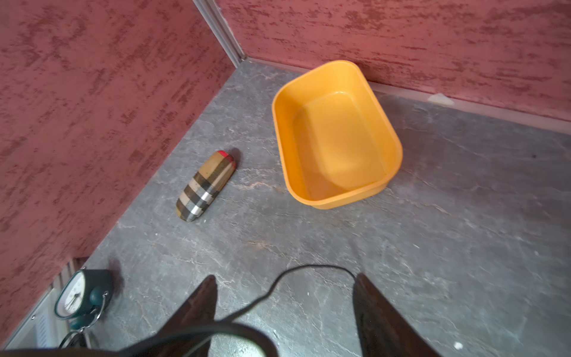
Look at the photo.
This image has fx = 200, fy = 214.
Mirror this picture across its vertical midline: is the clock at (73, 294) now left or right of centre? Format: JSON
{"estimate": "right"}
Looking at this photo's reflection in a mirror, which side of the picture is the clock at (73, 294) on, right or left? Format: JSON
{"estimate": "right"}
